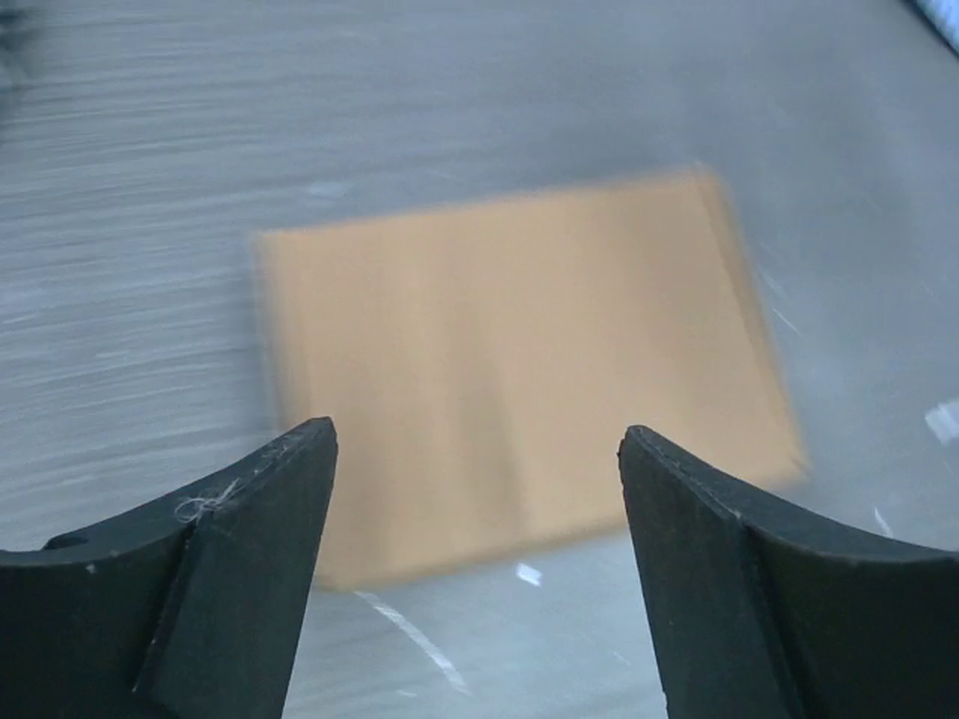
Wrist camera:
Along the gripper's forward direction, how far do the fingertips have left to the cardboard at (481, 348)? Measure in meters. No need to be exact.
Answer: Approximately 0.12 meters
